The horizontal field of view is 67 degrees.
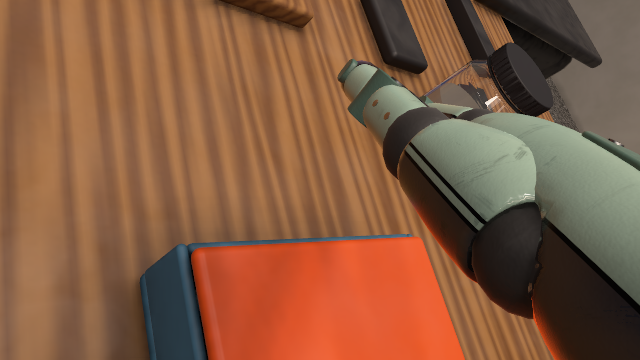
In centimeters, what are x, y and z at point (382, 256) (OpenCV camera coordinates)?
(3.4, 4.1, 26.1)

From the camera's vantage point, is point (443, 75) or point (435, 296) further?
point (443, 75)

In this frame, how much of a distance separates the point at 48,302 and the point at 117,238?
0.04m

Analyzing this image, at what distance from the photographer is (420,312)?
0.855ft

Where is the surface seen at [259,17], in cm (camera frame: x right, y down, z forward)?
(-4.8, -12.8, 38.1)

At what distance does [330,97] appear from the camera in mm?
395

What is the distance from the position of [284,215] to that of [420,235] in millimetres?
136

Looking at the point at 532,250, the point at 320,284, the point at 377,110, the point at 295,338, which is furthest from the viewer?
the point at 320,284

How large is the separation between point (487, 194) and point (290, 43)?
1.105 ft

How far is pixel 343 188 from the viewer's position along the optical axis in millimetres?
354

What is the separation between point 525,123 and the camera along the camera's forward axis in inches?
3.79

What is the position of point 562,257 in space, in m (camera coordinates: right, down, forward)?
(0.033, 0.010, 0.065)

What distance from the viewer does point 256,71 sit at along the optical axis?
0.35 m

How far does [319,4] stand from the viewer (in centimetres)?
45.1

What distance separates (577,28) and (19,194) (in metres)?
1.17

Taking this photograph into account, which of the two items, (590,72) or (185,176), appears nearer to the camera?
(185,176)

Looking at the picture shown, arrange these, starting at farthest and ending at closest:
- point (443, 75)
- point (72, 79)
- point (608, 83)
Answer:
point (608, 83) → point (443, 75) → point (72, 79)

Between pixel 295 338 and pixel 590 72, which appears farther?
pixel 590 72

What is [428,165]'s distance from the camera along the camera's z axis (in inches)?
3.65

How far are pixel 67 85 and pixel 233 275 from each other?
0.14 m

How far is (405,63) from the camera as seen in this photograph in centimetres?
48.4

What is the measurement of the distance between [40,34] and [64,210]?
0.10 m

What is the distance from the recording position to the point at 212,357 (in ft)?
0.58
